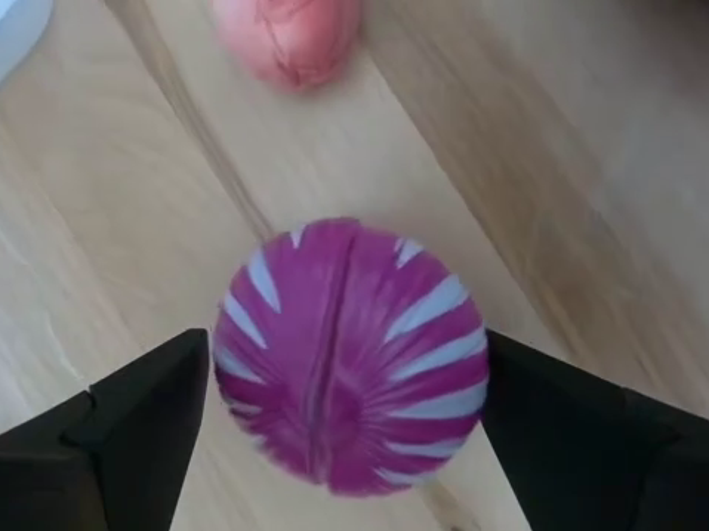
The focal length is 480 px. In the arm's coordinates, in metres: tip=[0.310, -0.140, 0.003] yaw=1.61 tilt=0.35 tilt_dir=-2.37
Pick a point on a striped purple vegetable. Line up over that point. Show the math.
Striped purple vegetable: pixel (351, 351)
Spot straight below the gripper: (341, 354)
Offset right in the picture ≈ 0.006 m
Offset up in the picture ≈ 0.009 m
Picture right, in the arm's axes = (cos(yaw), sin(yaw)) = (cos(1.61), sin(1.61)) = (-0.039, 0.999)
Picture up, in the arm's axes = (-sin(yaw), cos(yaw)) = (-0.999, -0.039)
Move = offset right · picture right + offset up · picture up = 0.006 · (-0.039, 0.999) + 0.009 · (-0.999, -0.039) = (-0.009, 0.006) m
Goal = tip + move = (0.310, -0.140) + (-0.009, 0.006) = (0.301, -0.134) m
Length of the move = √((-0.009)² + 0.006²) = 0.011 m
Lined up before moving (within 0.02 m)? 0.011 < 0.02, so yes
